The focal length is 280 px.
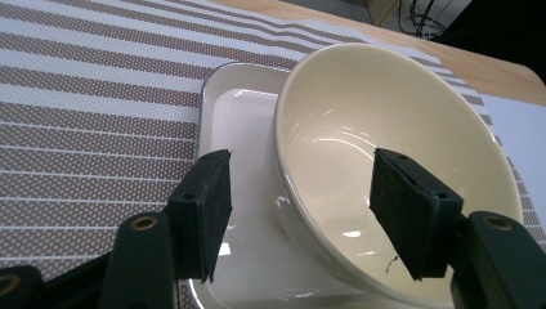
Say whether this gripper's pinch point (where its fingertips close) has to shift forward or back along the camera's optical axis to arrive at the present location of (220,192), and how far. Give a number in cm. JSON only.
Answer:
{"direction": "back", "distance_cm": 2.9}

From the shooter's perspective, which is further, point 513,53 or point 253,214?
point 513,53

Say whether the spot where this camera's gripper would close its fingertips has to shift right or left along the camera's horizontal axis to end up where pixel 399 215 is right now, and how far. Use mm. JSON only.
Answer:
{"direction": "right", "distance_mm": 28}

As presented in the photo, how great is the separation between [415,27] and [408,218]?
1.672m

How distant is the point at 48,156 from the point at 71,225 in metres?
0.038

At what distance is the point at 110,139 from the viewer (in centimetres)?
14.9

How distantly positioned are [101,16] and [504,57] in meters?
1.302

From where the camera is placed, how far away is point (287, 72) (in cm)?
19.3

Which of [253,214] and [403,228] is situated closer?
[403,228]

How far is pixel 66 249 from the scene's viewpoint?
12.2cm

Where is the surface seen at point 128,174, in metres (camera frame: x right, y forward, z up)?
(-0.076, 0.144, -0.010)

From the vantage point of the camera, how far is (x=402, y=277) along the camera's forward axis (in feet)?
0.535

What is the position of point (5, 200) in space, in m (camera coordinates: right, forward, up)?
(-0.119, 0.123, -0.020)

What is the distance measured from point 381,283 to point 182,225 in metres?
0.067

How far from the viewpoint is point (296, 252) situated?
0.497 feet

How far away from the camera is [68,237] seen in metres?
0.124

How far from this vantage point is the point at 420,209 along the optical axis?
0.074m

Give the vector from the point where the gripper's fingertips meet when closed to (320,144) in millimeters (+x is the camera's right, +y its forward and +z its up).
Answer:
(22, 78, 14)

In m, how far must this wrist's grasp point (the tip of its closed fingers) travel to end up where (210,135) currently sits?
0.074

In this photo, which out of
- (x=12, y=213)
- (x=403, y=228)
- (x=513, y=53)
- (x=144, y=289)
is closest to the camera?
(x=144, y=289)

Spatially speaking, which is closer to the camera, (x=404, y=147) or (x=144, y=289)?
(x=144, y=289)

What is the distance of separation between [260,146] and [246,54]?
3.08 inches

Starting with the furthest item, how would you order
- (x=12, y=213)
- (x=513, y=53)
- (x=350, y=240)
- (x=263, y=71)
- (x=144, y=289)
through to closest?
(x=513, y=53)
(x=263, y=71)
(x=350, y=240)
(x=12, y=213)
(x=144, y=289)

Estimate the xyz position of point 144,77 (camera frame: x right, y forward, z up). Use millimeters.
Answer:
(-80, 173, 48)

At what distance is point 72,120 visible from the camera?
0.485 ft

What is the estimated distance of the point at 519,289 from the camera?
0.161 feet

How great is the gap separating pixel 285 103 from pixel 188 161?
0.240 feet
